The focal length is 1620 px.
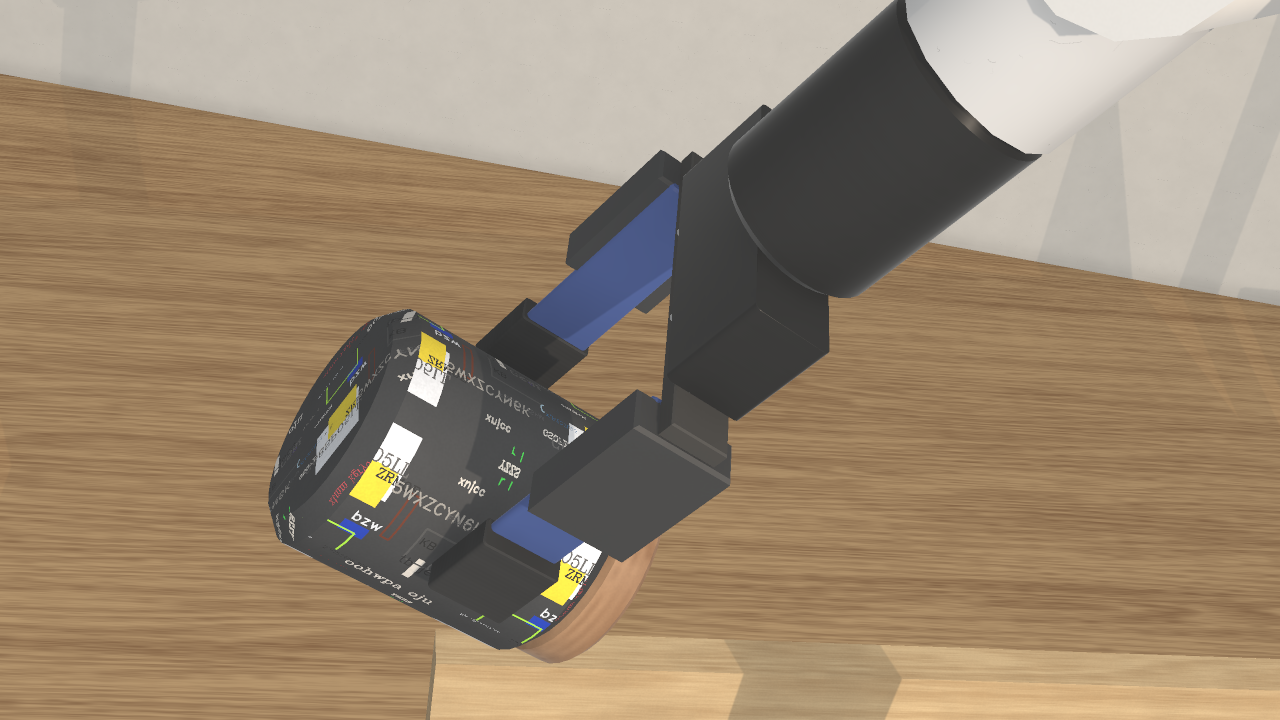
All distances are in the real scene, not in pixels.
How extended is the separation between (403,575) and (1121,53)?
0.250 m

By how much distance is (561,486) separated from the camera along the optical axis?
41.6 cm

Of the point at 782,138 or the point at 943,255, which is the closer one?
the point at 782,138

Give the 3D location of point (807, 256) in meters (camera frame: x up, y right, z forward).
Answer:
(0.025, 0.041, 0.395)

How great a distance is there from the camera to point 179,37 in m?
3.564

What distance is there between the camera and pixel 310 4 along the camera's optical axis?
3.494 metres

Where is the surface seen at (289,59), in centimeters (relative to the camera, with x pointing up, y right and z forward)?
(66.2, -77.2, 356.3)

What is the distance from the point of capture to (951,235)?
3.609 m

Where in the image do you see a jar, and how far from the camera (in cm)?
(435,475), 46.0 cm

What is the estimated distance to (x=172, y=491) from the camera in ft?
8.091

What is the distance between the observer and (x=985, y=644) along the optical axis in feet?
8.014

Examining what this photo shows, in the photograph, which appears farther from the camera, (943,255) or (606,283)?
(943,255)

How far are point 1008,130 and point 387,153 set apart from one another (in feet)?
10.907

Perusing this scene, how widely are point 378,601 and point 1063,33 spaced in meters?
2.073

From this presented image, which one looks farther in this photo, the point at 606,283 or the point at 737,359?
the point at 606,283

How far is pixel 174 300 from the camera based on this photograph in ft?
9.637

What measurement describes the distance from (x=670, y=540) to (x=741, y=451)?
30.3 cm

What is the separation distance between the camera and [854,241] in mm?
390
